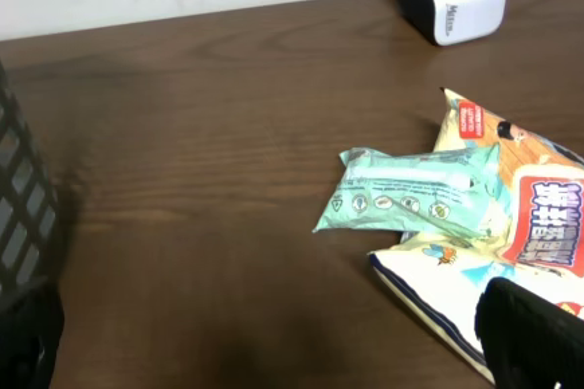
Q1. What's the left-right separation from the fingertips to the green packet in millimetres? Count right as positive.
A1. 106

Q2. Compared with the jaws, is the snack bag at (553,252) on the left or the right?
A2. right

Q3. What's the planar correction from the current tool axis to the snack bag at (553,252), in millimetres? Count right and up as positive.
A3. (170, -95)

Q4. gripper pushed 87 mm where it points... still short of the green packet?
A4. yes

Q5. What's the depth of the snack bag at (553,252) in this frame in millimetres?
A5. 254

